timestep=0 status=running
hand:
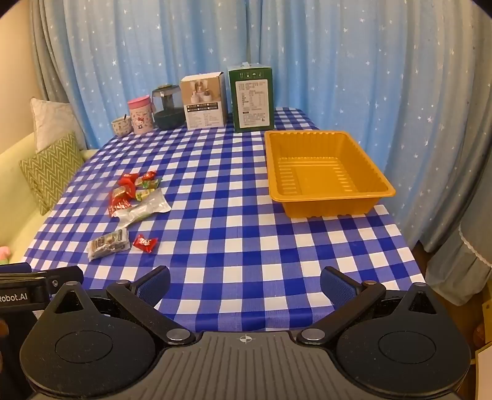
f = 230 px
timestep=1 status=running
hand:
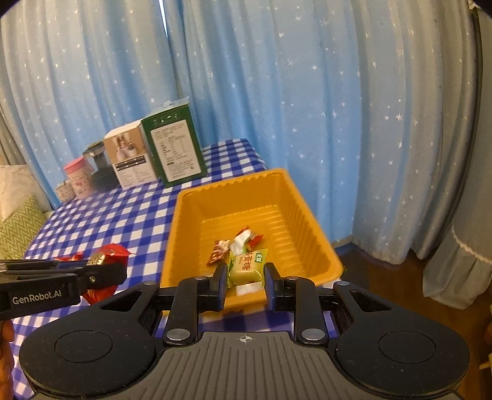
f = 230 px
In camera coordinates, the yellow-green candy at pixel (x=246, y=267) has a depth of 14 cm.
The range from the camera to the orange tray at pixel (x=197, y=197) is 44 cm.
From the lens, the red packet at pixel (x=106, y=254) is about 17 cm away.
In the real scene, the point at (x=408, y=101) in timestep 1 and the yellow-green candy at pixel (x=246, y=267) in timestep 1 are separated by 89 cm, point to point.
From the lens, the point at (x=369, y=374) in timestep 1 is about 4 cm away.
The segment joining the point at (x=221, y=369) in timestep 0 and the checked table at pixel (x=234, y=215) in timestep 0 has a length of 37 cm.
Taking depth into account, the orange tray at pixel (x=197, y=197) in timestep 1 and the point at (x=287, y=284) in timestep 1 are 36 cm apart.
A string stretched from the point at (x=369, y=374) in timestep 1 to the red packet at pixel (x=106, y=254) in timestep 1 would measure 19 cm.
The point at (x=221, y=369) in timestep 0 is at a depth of 4 cm.
